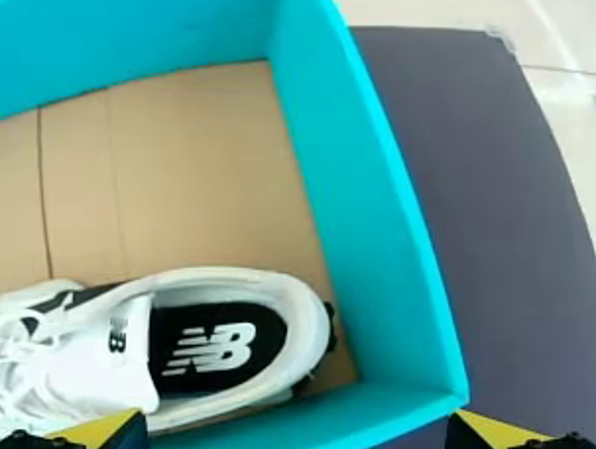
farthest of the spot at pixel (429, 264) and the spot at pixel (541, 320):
the spot at pixel (541, 320)
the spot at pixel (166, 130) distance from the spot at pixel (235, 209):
89 millimetres
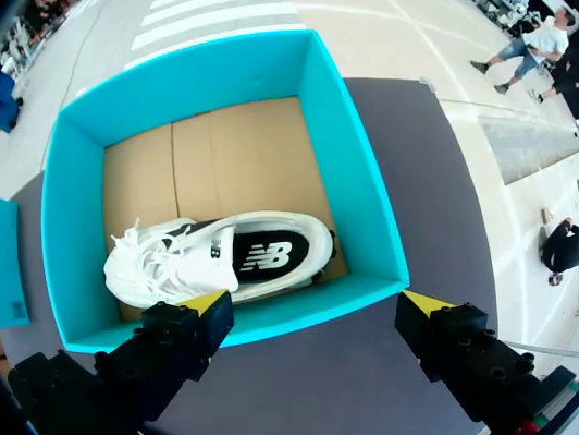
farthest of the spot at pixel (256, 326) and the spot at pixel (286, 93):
the spot at pixel (286, 93)
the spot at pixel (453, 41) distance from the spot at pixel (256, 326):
3211 millimetres
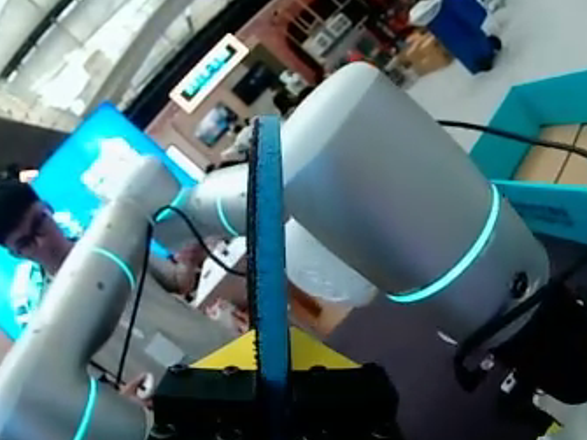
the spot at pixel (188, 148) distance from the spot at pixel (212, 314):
4850 millimetres
